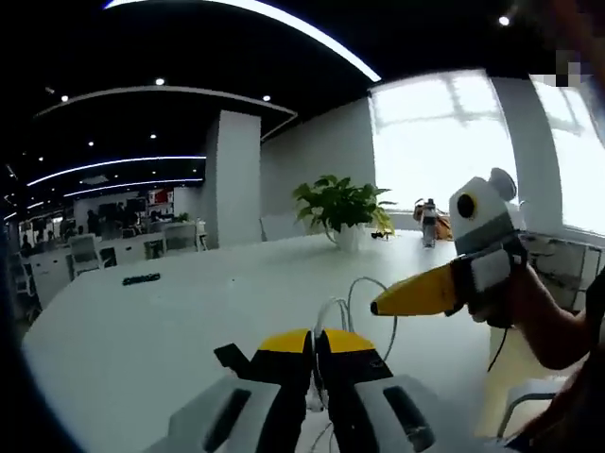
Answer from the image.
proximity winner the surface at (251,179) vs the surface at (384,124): surface at (384,124)
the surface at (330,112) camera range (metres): 2.6
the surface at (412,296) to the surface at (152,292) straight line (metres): 0.6
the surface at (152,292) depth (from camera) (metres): 0.4
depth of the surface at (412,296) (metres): 0.1
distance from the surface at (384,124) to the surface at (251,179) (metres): 2.0
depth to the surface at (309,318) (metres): 0.3
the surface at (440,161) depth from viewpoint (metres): 1.7
